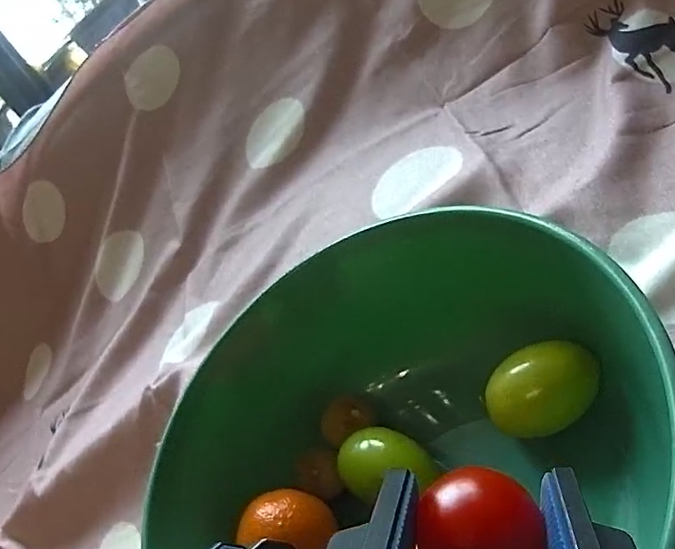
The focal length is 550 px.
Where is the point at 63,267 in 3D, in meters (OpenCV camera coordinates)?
(-0.325, -0.017, 0.590)

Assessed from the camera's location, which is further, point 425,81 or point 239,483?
point 425,81

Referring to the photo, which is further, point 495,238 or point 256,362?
point 256,362

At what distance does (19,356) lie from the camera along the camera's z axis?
61.6 centimetres

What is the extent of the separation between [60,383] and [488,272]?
0.481 m

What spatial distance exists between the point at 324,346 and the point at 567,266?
4.83 inches

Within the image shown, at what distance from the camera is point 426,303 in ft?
0.764

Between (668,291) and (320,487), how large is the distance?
18.2 centimetres

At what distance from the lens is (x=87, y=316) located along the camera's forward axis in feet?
1.723

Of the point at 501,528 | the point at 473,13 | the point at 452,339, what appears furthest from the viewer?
the point at 473,13

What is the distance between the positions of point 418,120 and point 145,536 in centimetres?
34.0

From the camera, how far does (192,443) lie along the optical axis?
23.1cm

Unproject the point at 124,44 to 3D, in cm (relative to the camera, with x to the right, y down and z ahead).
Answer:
(-25.1, -25.7, 54.8)

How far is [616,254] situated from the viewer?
241mm

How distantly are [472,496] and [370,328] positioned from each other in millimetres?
145

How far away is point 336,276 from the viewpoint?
0.785 ft

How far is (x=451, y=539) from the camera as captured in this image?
0.102 meters

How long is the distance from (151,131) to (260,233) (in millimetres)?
206

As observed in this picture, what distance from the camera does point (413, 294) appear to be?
233mm

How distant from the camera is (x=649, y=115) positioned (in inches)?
11.40

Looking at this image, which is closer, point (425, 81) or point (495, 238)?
point (495, 238)

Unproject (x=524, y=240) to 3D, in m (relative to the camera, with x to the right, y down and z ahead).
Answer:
(0.064, -0.013, 0.181)

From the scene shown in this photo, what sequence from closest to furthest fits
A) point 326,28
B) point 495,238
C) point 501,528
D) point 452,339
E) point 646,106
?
1. point 501,528
2. point 495,238
3. point 452,339
4. point 646,106
5. point 326,28
